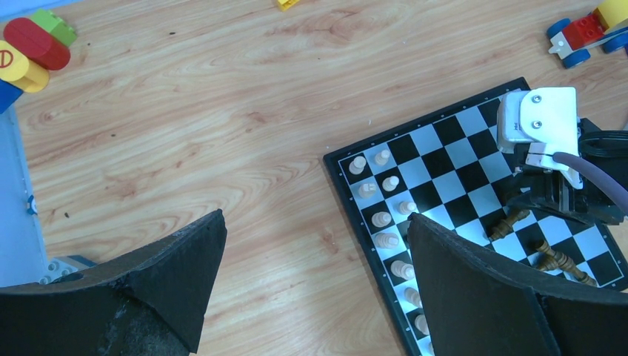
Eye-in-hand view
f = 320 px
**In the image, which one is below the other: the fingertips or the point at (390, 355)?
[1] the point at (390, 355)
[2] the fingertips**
1

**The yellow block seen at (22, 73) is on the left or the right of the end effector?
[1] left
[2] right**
1

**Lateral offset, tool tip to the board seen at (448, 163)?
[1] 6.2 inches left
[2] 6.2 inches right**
2

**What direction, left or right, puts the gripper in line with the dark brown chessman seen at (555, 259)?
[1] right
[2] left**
1

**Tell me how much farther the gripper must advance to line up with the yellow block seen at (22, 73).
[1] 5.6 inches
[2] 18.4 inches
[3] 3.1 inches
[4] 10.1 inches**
4

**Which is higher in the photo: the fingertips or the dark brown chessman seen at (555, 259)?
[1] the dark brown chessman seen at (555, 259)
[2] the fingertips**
2

